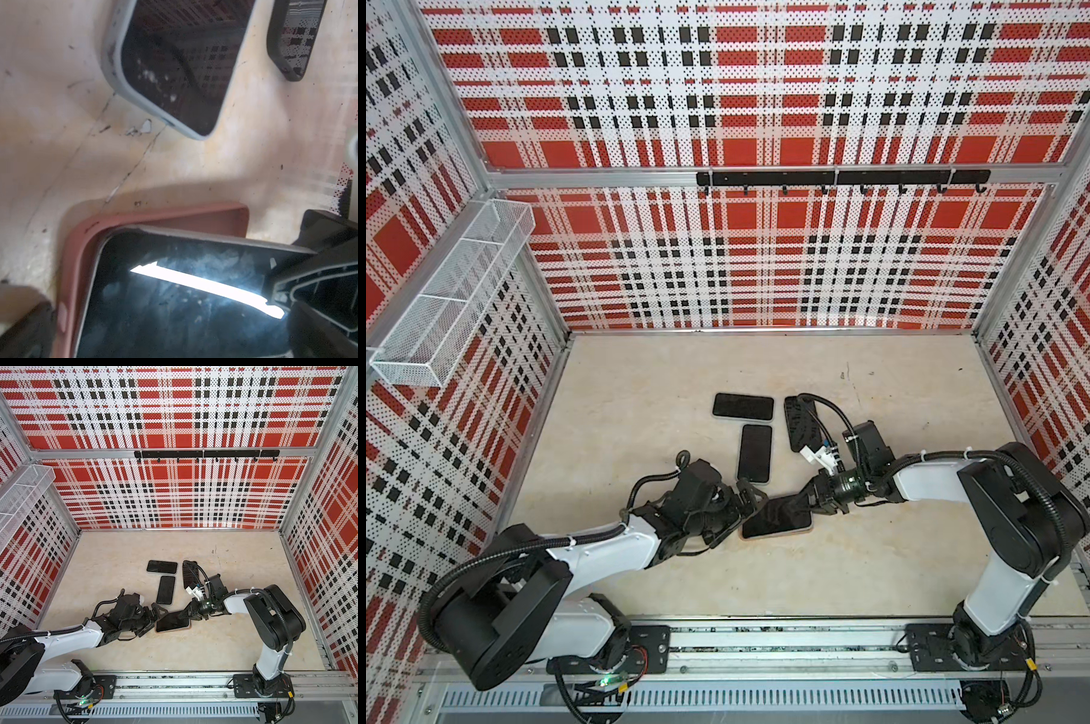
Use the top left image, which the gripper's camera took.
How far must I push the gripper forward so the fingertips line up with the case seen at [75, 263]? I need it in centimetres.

1.0 cm

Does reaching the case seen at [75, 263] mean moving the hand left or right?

left

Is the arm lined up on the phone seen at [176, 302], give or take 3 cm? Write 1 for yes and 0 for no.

1

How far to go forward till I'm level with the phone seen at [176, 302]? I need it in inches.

0.8 in

